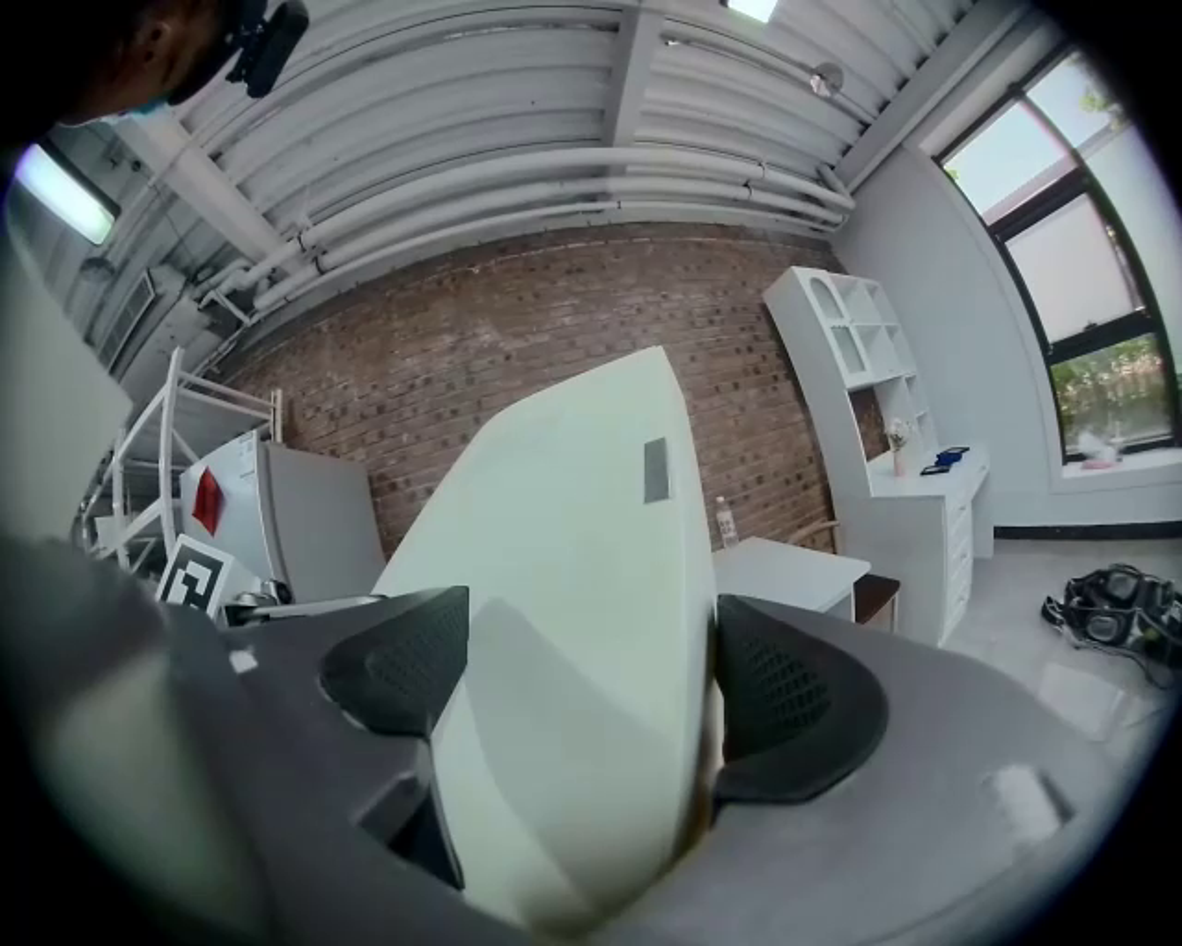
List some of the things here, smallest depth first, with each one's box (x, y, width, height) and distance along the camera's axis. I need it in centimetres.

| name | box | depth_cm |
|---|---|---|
| white table | [713, 538, 157, 83] | 84.2 |
| clear plastic bottle | [717, 497, 22, 52] | 112.9 |

